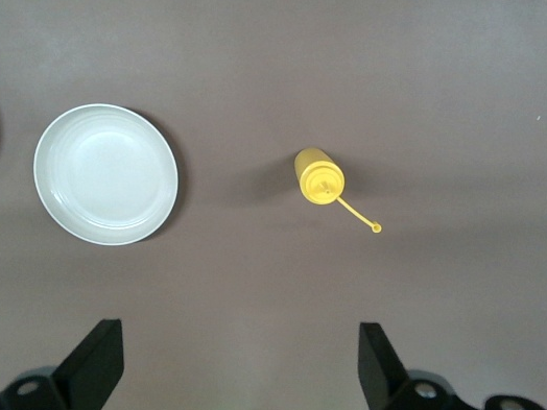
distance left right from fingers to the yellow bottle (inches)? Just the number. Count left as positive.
-2.6

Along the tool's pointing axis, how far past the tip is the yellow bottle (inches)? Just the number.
10.5

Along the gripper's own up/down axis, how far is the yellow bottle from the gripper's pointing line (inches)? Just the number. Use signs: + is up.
+1.4

